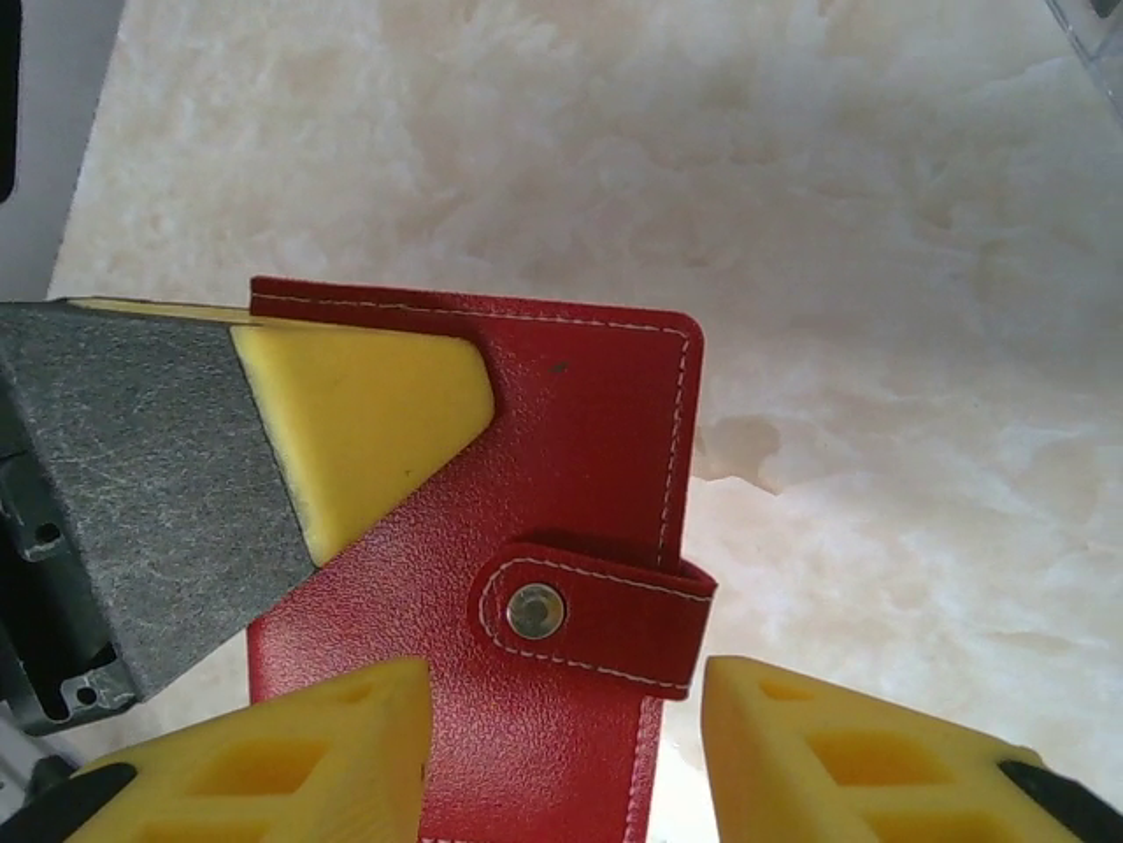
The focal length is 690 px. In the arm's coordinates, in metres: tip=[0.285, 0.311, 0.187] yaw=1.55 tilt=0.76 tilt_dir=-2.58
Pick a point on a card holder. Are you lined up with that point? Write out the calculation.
Card holder: at (579, 457)
Spot straight below the gripper: (633, 662)
Error right in the image ≈ -0.008 m
Error up in the image ≈ 0.034 m
Image right, in the arm's axes = (cos(yaw), sin(yaw)) = (cos(1.55), sin(1.55)) = (0.021, 1.000)
Image up, in the arm's axes = (-sin(yaw), cos(yaw)) = (-1.000, 0.021)
Move = error right × image right + error up × image up = -0.008 × (0.021, 1.000) + 0.034 × (-1.000, 0.021) = (-0.034, -0.007) m
New position = tip + move = (0.285, 0.311) + (-0.034, -0.007) = (0.251, 0.304) m
Length of the move = √((-0.034)² + (-0.007)²) = 0.035 m
Lined up (within 0.02 m)? 0.035 ≥ 0.02, so no
